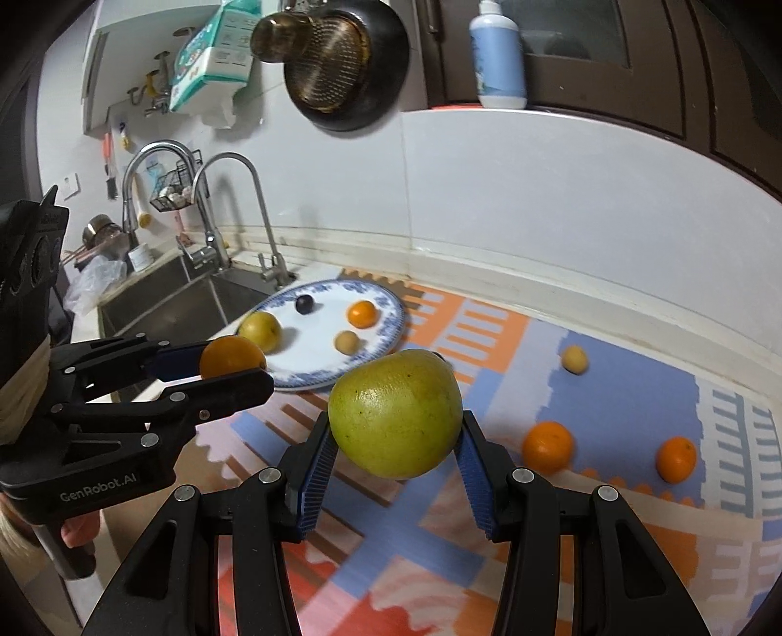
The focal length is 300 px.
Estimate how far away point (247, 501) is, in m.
0.064
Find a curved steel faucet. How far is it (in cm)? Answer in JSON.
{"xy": [278, 270], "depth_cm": 49.5}
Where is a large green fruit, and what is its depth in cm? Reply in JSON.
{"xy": [395, 411], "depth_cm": 9.0}
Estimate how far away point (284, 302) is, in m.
0.416
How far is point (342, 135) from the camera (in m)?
0.380
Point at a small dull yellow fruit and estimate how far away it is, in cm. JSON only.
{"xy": [259, 328], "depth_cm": 31.4}
